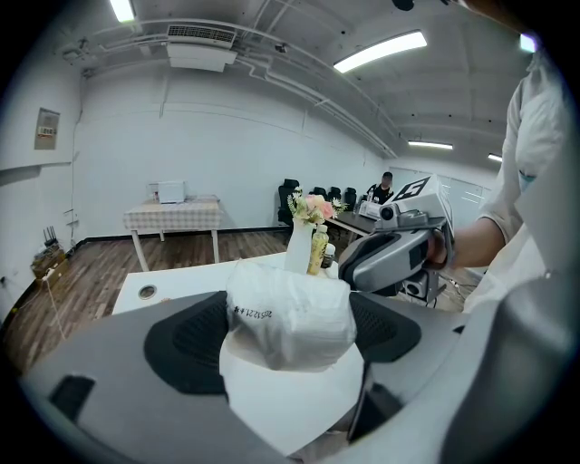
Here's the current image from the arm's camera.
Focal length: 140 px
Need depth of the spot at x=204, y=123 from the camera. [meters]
The camera depth at the spot at x=204, y=123 is 1.65 m.
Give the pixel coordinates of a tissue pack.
x=291, y=312
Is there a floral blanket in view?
Nope
